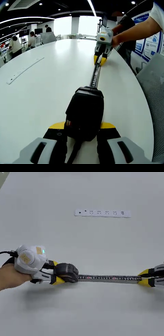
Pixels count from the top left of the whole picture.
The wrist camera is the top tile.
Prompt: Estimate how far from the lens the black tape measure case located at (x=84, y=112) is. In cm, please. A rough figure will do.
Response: 8 cm

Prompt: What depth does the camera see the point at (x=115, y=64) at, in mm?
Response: 403 mm

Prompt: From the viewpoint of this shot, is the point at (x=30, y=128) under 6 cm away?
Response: no

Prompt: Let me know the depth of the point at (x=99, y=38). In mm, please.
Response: 297 mm

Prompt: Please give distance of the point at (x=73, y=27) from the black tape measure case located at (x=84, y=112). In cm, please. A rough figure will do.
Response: 584 cm

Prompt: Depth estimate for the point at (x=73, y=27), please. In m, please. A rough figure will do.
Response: 4.19 m

